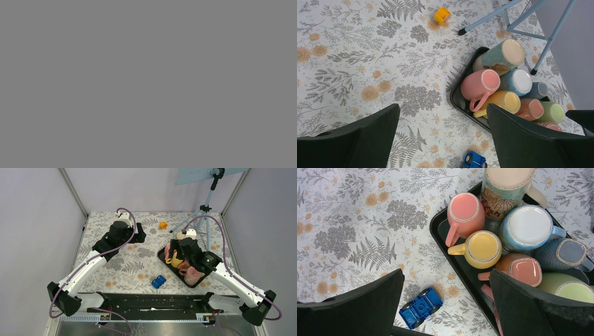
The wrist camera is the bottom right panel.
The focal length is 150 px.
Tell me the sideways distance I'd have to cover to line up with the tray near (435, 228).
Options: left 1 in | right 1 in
left 1 in

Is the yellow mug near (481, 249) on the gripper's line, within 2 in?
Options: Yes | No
No

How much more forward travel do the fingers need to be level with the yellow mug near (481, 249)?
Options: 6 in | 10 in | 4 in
4 in

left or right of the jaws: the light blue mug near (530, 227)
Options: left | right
right

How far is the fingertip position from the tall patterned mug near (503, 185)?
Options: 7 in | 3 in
7 in

